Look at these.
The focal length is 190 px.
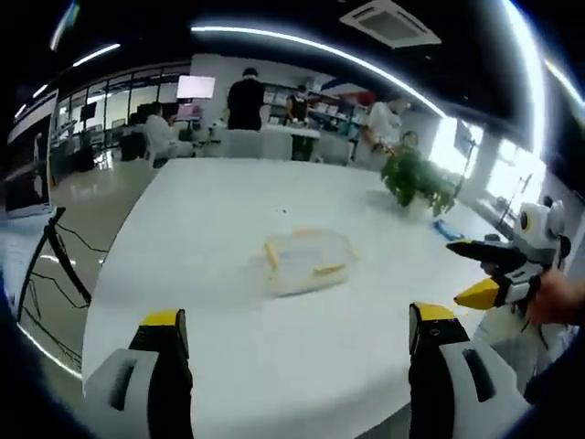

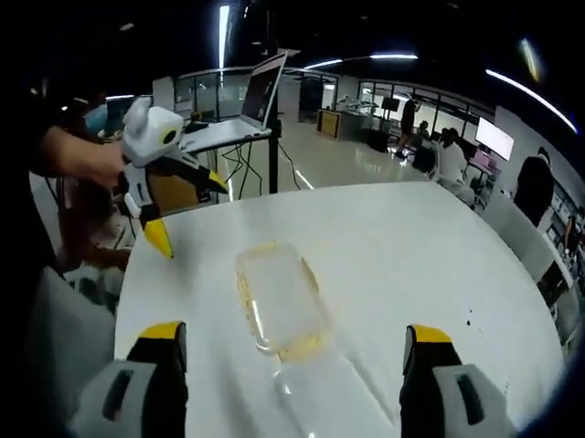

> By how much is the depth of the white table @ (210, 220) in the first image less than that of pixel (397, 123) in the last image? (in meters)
3.194 m.
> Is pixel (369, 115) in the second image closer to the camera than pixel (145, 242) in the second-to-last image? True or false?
False.
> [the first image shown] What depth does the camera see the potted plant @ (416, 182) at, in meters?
0.676 m.
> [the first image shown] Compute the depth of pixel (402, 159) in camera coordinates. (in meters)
0.713 m.
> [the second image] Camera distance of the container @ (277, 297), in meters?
0.272 m.
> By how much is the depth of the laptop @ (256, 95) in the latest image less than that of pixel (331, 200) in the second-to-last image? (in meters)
0.258 m.
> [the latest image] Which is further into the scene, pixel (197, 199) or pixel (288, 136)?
Pixel (288, 136).
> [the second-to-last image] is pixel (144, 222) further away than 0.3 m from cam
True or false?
True.
